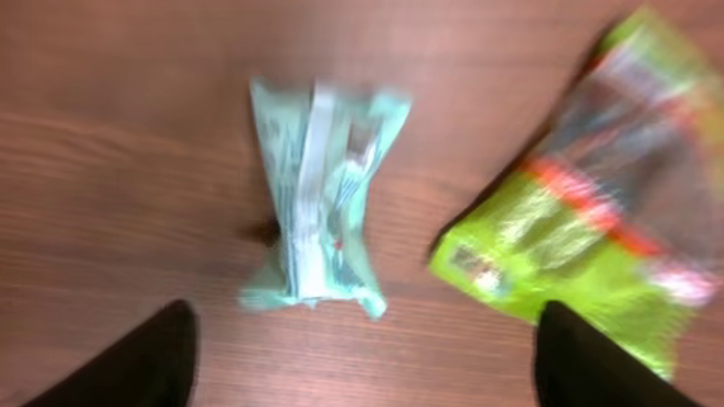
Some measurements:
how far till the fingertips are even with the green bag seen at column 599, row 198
Approximately 6.5 in.
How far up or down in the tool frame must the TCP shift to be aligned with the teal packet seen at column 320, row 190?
Down 2.2 in.
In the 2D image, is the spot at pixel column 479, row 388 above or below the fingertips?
Below.
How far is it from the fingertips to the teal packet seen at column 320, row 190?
Approximately 6.3 in.
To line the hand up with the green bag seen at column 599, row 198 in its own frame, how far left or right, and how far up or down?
Right 5.3 in, then down 2.8 in.
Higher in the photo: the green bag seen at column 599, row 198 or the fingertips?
The green bag seen at column 599, row 198.
